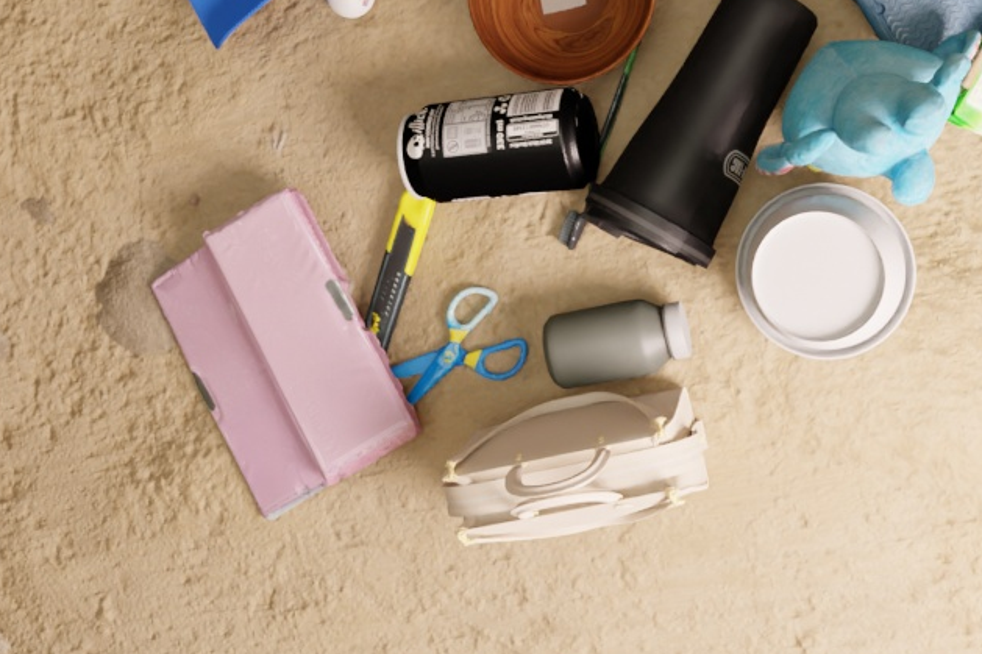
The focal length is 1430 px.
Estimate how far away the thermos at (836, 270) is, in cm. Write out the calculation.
Edges: (735, 273), (916, 272)
True size across the line of sight ≈ 12.6 cm
Size in the image = √((916 - 735)² + (273 - 272)²) = 181 px
Depth = focal length × true size / size in the image = 1430 × 12.6 / 181 = 99.5 cm
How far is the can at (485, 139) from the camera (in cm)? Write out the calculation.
Edges: (396, 153), (600, 134)
True size across the line of sight ≈ 16.1 cm
Size in the image = √((600 - 396)² + (153 - 134)²) = 205 px
Depth = focal length × true size / size in the image = 1430 × 16.1 / 205 = 112.3 cm
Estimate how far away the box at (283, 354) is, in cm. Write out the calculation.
Edges: (222, 226), (348, 477)
True size across the line of sight ≈ 23.0 cm
Size in the image = √((348 - 222)² + (477 - 226)²) = 281 px
Depth = focal length × true size / size in the image = 1430 × 23.0 / 281 = 117.0 cm
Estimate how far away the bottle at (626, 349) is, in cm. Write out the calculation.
Edges: (544, 354), (689, 330)
True size across the line of sight ≈ 11.4 cm
Size in the image = √((689 - 544)² + (354 - 330)²) = 147 px
Depth = focal length × true size / size in the image = 1430 × 11.4 / 147 = 110.9 cm
